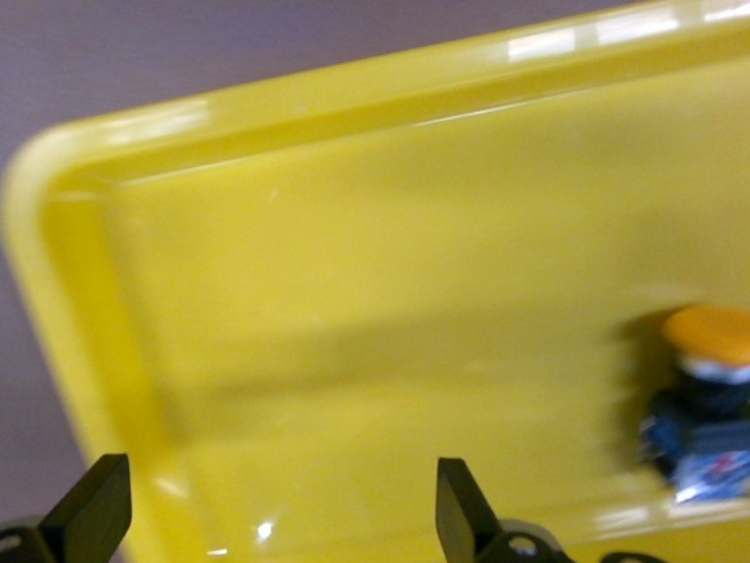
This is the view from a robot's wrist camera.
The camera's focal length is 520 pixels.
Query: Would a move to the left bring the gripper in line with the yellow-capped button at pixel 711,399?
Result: no
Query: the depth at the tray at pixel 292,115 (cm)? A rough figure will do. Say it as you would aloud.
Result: eighteen centimetres
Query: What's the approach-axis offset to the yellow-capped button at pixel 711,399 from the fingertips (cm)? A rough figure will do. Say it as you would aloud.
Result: five centimetres
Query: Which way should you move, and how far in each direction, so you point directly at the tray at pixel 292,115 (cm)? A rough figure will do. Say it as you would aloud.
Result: zero centimetres to the right; eleven centimetres up
